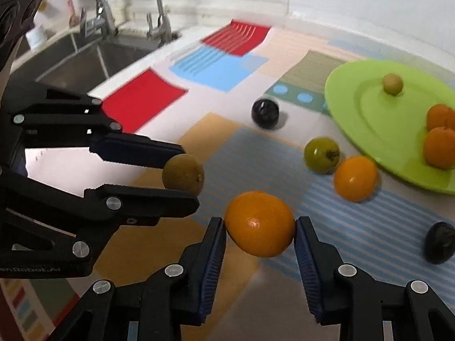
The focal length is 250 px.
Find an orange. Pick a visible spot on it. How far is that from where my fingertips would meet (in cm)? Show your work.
Where the fingertips would meet: pixel (261, 225), depth ~ 12.9 cm
Orange: pixel (260, 224), depth ~ 10.2 cm
Forward = object depth - fingertip depth = 10.2 - 12.9 = -2.7 cm
Right of the fingertips ~ -0.1 cm
Down from the fingertips ~ -0.8 cm
Total distance = sqrt(forward**2 + right**2 + down**2) = sqrt((-2.7)**2 + (-0.1)**2 + (-0.8)**2) = 2.8 cm
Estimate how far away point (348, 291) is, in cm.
6.5
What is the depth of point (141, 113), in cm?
25.5
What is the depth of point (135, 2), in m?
0.527
